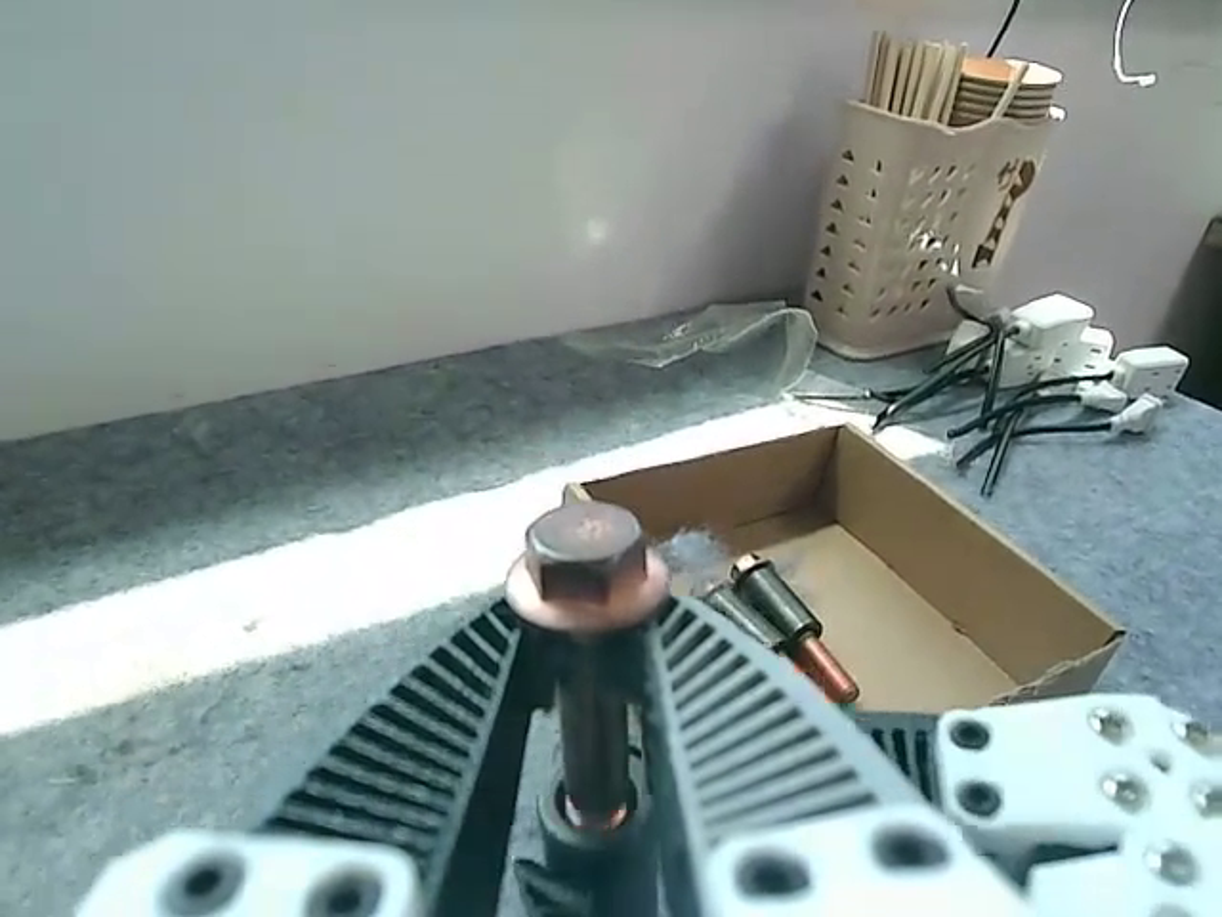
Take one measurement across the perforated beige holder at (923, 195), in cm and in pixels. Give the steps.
Actual size ≈ 15.3 cm
Edge pixels: (903, 351), (948, 126)
Size in the image = sqrt((948 - 903)^2 + (351 - 126)^2) = 229 px
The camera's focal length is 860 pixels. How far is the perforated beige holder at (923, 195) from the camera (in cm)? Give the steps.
Distance = focal length * actual size / size in the image = 860 * 15.3 / 229 = 57.5 cm
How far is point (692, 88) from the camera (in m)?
0.536
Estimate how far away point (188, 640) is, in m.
0.326
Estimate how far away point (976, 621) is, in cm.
35.8
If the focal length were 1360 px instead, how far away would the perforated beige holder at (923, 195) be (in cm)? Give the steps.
Distance = focal length * actual size / size in the image = 1360 * 15.3 / 229 = 90.9 cm
